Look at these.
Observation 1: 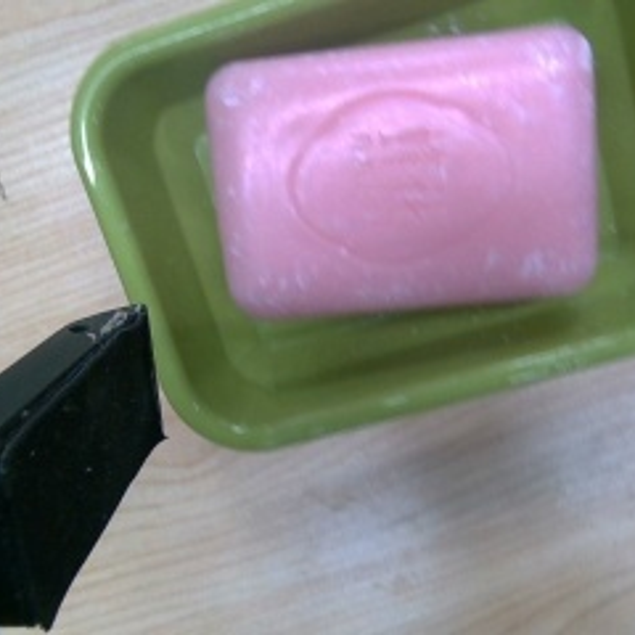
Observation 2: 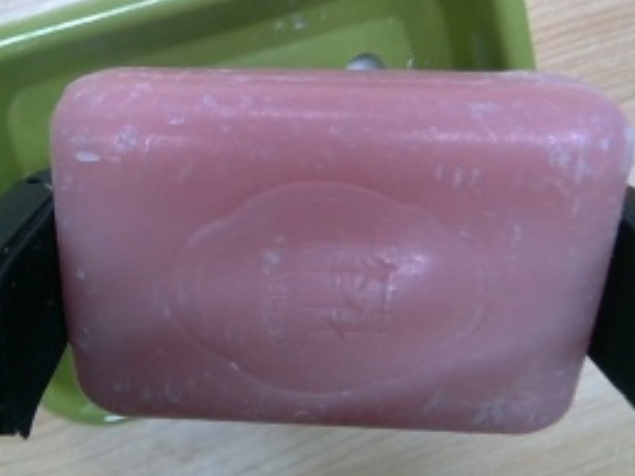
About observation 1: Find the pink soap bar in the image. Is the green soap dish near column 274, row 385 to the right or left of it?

left

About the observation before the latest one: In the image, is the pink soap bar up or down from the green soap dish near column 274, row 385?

up

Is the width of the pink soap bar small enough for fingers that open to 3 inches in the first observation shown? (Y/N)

Y

